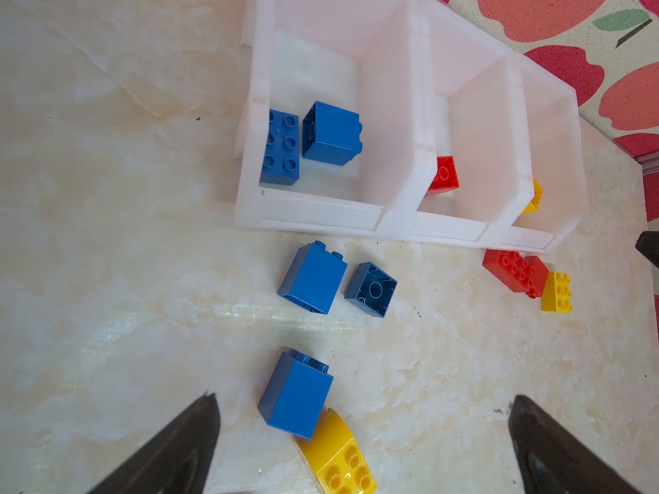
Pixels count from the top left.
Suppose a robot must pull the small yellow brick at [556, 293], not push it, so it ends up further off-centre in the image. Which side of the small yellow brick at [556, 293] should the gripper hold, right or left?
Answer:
right
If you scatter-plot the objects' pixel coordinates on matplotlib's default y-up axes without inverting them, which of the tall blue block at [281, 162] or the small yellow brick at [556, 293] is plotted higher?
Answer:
the small yellow brick
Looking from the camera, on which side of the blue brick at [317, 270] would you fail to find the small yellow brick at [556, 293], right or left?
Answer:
left
